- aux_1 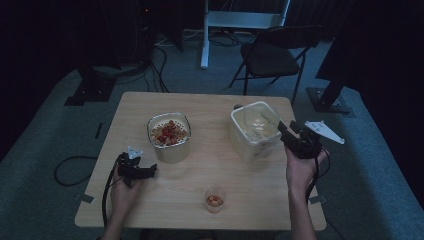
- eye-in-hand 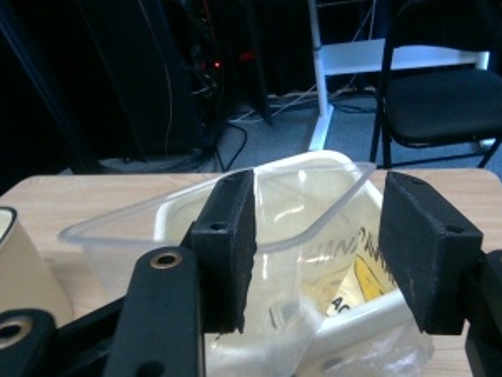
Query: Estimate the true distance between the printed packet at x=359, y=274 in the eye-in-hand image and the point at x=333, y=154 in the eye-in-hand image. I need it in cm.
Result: Just about 11.7 cm.
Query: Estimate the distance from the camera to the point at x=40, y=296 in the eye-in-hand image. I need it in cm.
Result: I'd estimate 37.6 cm.
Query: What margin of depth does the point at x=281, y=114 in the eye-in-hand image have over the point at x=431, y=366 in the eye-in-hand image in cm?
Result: Around 185.1 cm deeper.
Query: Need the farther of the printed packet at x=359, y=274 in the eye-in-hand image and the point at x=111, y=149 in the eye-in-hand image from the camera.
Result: The point at x=111, y=149 in the eye-in-hand image is the farther one.
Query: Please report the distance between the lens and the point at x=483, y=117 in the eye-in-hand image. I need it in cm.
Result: I'd estimate 87.0 cm.
